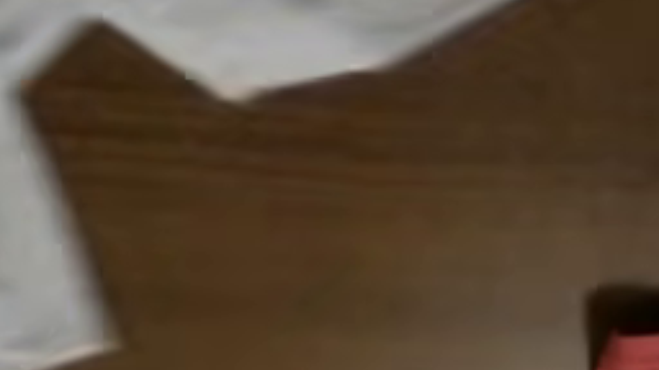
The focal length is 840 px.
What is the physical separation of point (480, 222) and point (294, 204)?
75 millimetres

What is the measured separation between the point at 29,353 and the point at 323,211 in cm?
13.9

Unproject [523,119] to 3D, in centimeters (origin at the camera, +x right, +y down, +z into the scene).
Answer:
(7.7, -2.6, 34.1)

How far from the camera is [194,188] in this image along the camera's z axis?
341 millimetres

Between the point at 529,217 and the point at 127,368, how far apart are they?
0.584 ft

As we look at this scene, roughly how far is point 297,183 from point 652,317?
0.154m

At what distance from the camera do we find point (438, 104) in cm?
34.0

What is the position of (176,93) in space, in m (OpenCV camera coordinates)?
(-0.063, -0.037, 0.338)

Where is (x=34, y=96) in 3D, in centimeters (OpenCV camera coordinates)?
(-12.2, -3.7, 33.7)

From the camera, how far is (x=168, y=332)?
34.6 centimetres

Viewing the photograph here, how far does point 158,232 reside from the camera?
1.124 feet

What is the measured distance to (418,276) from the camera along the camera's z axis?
0.346m

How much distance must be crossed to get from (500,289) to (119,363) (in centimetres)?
16.2

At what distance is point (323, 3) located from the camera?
0.336 metres

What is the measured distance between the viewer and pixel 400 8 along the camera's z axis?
0.337 metres

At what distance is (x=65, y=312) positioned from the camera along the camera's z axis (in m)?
0.345

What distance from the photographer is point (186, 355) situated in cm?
34.7

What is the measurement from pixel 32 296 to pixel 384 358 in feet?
0.495
